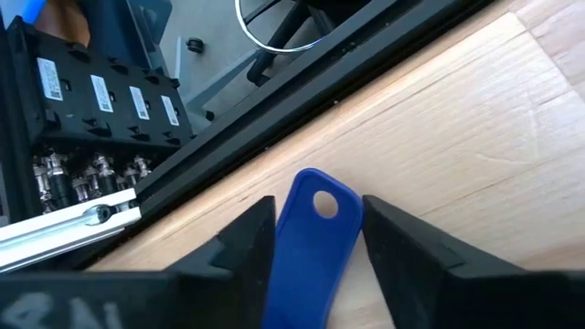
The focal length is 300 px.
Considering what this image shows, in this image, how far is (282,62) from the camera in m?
1.027

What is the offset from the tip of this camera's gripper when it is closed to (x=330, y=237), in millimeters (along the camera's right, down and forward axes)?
(4, 9, 4)

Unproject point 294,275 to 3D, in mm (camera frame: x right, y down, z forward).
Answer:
(1, 45, 120)

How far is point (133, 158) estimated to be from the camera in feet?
1.090

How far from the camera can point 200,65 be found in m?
1.239

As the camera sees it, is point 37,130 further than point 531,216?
Yes

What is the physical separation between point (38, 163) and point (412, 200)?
1.004 ft

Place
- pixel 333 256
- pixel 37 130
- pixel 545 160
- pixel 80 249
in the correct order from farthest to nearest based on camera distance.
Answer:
1. pixel 37 130
2. pixel 80 249
3. pixel 333 256
4. pixel 545 160

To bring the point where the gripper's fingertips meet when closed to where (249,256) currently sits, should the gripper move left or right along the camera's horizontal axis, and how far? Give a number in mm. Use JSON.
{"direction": "left", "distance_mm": 20}

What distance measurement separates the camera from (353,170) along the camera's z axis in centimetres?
11.7

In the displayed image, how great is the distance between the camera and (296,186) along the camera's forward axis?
0.121 metres

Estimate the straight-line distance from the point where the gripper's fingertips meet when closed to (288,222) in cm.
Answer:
1.8

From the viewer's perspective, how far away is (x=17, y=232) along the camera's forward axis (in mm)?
156

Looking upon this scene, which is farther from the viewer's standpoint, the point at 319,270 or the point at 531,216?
the point at 319,270

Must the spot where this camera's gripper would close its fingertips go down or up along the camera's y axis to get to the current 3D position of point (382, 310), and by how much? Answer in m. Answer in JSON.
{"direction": "down", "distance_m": 0.036}

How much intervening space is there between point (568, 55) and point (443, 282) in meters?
0.081

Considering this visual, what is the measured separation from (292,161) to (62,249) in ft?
0.473

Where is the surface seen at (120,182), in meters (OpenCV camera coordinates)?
(-0.190, 0.020, 0.327)

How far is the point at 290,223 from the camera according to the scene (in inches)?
4.76

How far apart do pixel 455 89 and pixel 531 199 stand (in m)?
0.042

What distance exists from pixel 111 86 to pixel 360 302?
336mm

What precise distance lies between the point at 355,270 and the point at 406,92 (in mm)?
70

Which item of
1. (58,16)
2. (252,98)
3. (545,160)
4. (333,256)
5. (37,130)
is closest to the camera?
(545,160)

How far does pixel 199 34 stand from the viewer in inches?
49.19

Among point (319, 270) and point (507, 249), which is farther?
point (319, 270)

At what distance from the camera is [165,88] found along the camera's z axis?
0.401 metres

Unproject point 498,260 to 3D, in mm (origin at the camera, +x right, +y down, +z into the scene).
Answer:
(45, 21, 64)
